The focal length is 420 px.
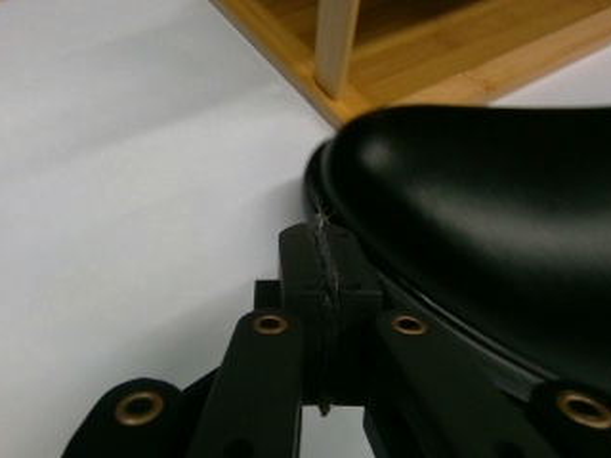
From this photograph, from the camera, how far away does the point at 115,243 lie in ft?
0.577

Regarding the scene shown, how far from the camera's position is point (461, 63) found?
0.793 feet

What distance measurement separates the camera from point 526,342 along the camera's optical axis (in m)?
0.141

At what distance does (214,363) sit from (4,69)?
0.730ft

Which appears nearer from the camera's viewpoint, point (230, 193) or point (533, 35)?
point (230, 193)

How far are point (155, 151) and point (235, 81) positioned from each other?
65 millimetres

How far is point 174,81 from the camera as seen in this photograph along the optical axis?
9.17 inches

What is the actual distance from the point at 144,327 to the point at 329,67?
0.147 metres

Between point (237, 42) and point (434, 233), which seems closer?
point (434, 233)

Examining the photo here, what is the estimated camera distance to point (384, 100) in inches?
8.77

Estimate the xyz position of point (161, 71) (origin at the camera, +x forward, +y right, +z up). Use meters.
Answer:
(0.237, -0.085, 0.093)

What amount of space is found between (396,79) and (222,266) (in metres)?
0.143

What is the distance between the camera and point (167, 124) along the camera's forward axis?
214 millimetres

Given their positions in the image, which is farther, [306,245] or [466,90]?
[466,90]

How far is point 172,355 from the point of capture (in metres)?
0.152

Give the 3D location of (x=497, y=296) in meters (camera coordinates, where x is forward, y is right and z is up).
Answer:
(0.152, 0.068, -0.024)

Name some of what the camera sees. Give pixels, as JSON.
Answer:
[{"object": "shoe", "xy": [520, 229]}]

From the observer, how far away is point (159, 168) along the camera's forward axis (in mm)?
198
